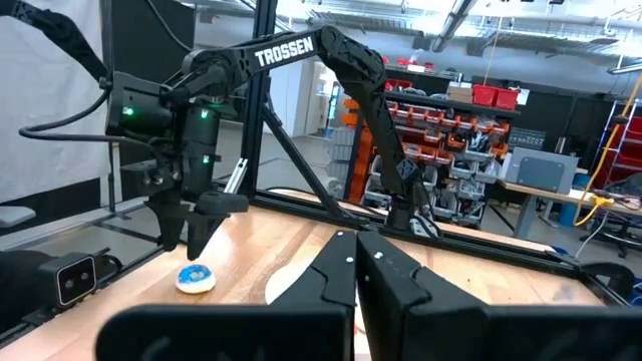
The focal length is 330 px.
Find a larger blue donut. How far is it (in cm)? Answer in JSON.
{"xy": [195, 272], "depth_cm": 43.4}
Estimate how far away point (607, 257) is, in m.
2.924
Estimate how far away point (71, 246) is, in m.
2.025
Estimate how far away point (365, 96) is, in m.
0.557
